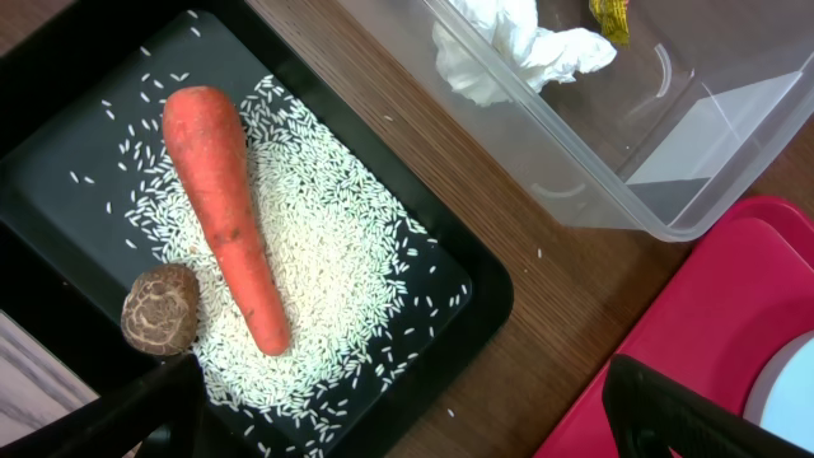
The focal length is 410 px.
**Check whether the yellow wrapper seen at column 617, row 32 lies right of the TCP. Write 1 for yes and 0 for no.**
1

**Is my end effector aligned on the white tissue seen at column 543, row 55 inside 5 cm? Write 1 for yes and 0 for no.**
0

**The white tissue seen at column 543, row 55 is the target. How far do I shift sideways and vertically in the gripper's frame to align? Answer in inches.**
3.1 in right / 2.3 in up

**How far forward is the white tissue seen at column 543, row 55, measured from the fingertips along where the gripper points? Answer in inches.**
7.4 in

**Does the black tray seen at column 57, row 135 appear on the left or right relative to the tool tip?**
Left

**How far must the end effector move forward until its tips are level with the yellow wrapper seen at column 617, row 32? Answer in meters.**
0.217 m

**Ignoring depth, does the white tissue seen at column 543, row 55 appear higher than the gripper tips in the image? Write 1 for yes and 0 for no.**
1

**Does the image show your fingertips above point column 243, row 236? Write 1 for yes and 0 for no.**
0

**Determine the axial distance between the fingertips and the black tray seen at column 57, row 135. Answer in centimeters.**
15.7 cm

